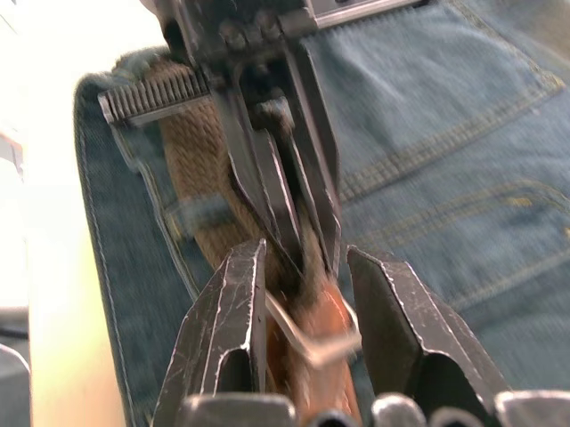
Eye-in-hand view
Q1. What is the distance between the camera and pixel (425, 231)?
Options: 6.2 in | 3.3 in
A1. 6.2 in

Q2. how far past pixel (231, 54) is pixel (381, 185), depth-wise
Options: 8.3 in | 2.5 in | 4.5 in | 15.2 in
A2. 2.5 in

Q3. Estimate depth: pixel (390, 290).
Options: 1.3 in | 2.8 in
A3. 2.8 in

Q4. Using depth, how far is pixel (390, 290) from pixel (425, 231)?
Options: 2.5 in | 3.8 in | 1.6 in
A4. 3.8 in

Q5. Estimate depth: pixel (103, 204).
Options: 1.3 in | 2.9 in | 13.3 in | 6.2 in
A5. 6.2 in

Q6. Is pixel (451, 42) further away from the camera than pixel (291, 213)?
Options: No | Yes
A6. Yes

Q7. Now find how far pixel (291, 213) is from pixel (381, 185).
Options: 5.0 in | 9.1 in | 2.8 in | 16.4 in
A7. 2.8 in

